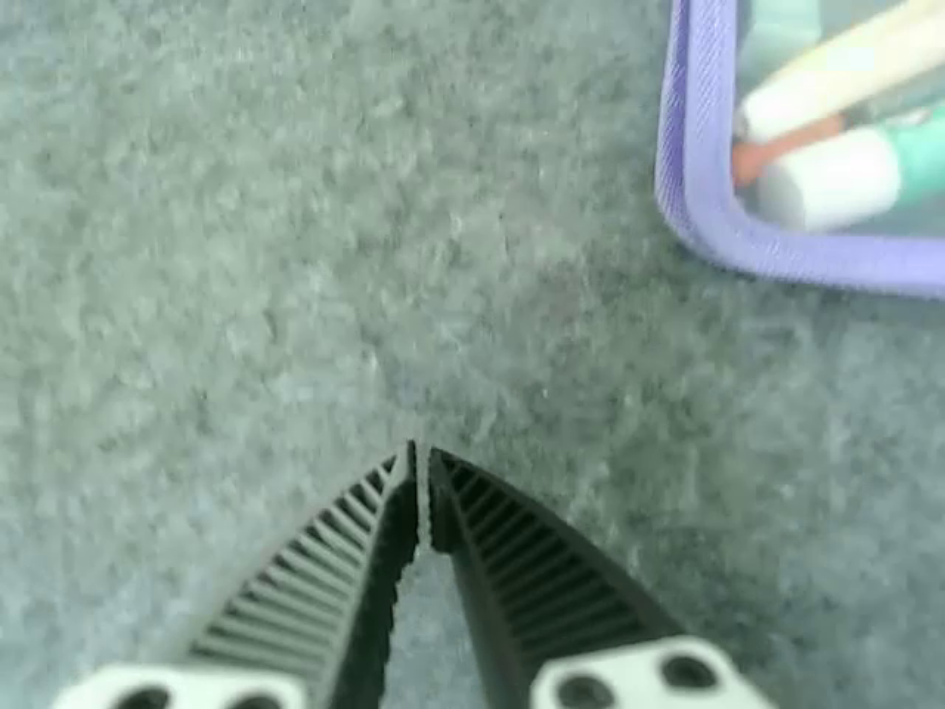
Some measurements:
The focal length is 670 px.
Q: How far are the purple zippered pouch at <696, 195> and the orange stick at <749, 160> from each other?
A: ~1.1 inches
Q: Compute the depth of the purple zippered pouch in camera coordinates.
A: About 6.0 inches.
